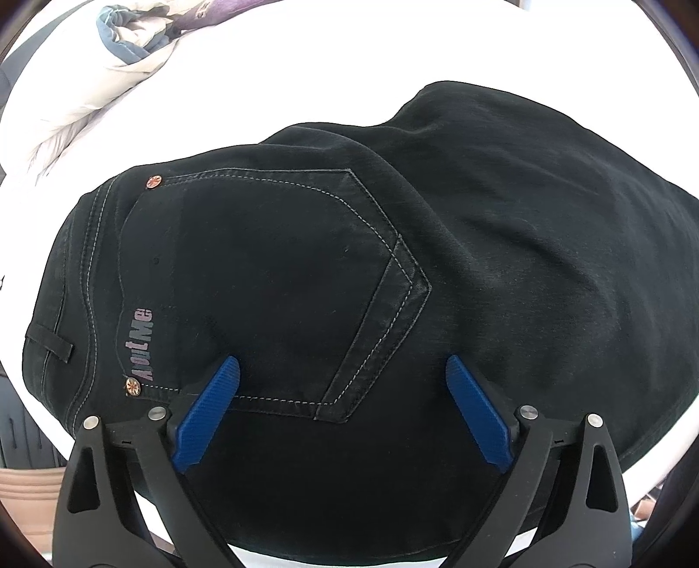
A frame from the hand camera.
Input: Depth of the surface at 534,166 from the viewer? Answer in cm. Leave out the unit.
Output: 13.6
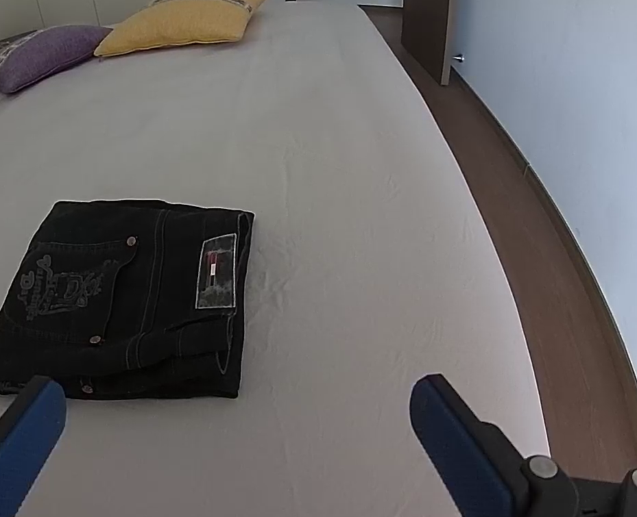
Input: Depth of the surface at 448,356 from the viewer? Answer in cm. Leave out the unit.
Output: 37.6
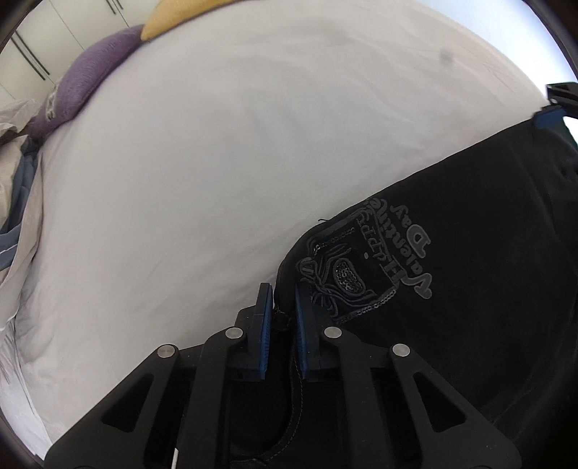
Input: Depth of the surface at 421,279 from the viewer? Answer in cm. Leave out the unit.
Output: 12.8
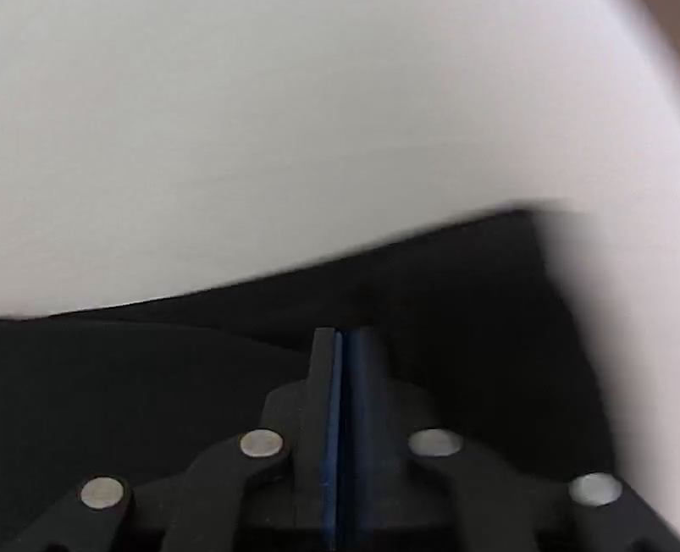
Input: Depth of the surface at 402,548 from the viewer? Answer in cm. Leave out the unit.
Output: 7.0
